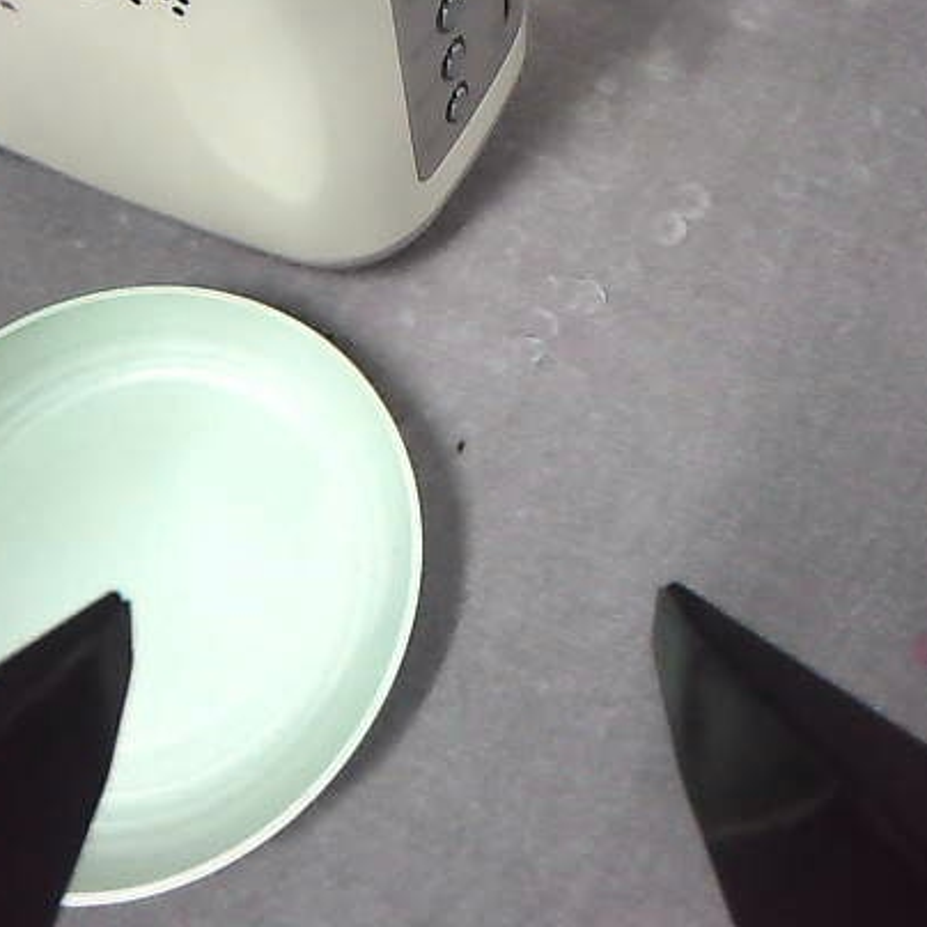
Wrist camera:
Determine the axial distance between the fingertips and the toaster located at (253, 33). Reply in plain English.
18.5 cm or so.
Find the depth of the plate located at (177, 450). Reply in plain English.
Depth: 37.1 cm.
Is the plate located at (177, 450) on the left or right of the gripper as seen in the photo? Reply in plain English.
From what I can see, left.
In the wrist cam view, is the toaster located at (253, 33) up or down from where the gripper points, and by how much? Reply in plain English.
5.7 cm up in the wrist view.
